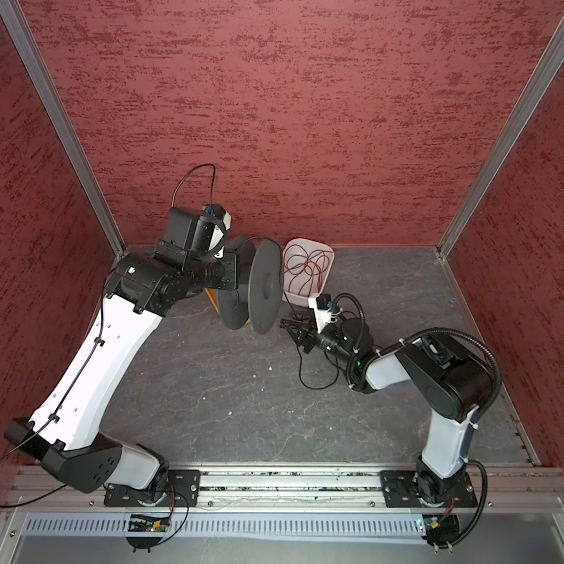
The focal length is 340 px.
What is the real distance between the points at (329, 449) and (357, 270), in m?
0.59
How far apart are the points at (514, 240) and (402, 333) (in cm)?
39.0
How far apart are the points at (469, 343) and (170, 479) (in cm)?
89.2
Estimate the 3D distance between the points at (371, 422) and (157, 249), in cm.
69.2
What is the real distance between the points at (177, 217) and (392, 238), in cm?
97.0
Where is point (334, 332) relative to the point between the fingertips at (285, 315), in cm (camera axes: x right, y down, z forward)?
11.4, 3.5, -6.9
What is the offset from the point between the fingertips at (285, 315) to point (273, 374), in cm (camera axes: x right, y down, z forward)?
-3.1, 16.8, 4.6
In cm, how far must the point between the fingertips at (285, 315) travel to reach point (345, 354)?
18.3
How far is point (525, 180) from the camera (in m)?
0.88
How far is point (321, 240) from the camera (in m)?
1.22
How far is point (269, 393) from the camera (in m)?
0.90
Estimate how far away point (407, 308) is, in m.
1.08
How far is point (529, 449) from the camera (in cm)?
86.3
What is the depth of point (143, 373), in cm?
93.7
